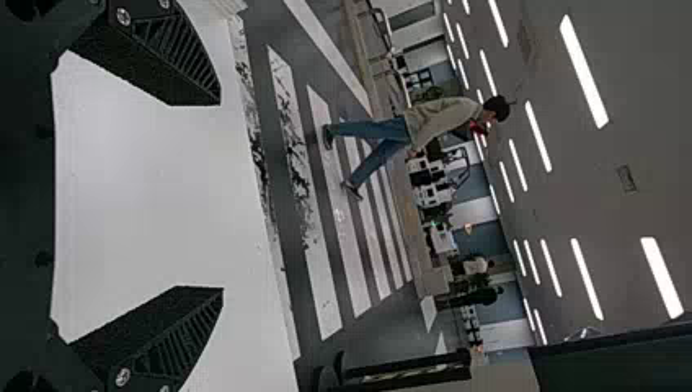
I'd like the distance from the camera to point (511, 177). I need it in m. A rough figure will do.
Around 9.33 metres.
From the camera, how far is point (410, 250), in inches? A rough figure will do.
I'd estimate 261 inches.
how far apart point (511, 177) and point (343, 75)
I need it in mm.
6114 millimetres
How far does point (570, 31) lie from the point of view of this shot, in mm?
It's about 3716 millimetres away.
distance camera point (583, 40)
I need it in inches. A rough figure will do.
Depth: 142 inches.
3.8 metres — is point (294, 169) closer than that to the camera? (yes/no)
yes
